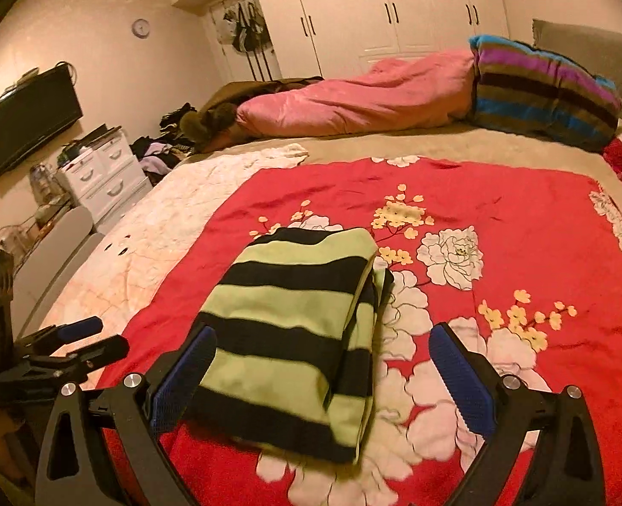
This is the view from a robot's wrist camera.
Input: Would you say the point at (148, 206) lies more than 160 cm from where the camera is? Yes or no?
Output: no
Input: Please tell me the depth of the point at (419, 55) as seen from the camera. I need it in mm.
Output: 1794 mm, roughly.
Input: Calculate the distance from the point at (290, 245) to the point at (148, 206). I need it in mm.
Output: Roughly 709 mm.
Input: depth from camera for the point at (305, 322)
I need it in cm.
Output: Maybe 23.2 cm.
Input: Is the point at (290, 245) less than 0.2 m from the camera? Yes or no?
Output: no
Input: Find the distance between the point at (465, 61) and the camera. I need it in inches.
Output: It's about 22.7 in away.
